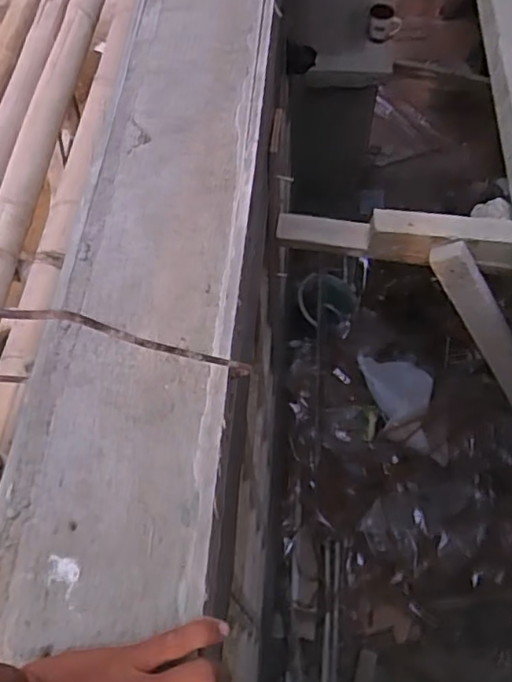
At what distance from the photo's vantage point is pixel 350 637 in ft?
5.784

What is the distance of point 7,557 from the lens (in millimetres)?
403

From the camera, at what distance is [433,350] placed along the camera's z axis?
2051 mm

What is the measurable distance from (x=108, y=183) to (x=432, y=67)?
2.120 m

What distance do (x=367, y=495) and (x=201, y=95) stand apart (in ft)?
4.775

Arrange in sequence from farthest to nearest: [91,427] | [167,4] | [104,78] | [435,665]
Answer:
1. [435,665]
2. [104,78]
3. [167,4]
4. [91,427]

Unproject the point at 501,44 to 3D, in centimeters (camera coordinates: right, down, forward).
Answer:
(42.6, -51.6, 107.0)

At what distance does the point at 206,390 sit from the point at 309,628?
1.549 metres

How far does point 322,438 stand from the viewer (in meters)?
1.945

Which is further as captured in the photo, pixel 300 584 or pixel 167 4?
pixel 300 584

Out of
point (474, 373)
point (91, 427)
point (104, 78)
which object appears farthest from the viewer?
point (474, 373)

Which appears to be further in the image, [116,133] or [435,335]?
[435,335]

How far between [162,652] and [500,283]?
190.9cm

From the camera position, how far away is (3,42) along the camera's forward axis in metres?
1.295

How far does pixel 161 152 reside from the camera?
0.562m

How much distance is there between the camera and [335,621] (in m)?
1.773

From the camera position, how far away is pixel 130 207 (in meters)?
0.537

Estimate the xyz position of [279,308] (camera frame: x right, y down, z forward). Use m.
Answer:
(0.050, -0.069, 1.310)

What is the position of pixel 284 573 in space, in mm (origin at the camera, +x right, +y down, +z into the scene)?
(87, 710, 1876)

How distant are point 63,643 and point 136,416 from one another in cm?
15.0

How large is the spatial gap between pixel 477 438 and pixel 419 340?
37.0 cm

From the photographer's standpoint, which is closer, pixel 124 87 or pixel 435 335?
pixel 124 87

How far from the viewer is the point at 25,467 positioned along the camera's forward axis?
1.401 ft
